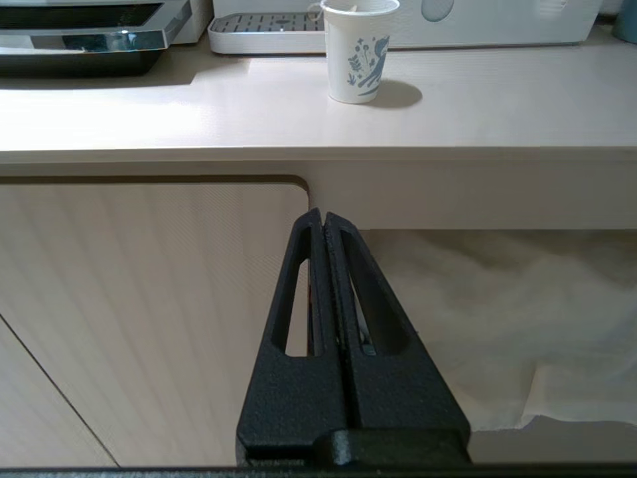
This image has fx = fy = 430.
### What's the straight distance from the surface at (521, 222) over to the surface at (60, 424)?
They're about 32.6 inches apart.

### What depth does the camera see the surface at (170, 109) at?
Somewhere near 17.3 inches.

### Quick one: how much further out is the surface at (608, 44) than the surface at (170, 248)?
Roughly 5.5 inches farther from the camera.

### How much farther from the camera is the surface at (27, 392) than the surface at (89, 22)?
About 7.7 inches.

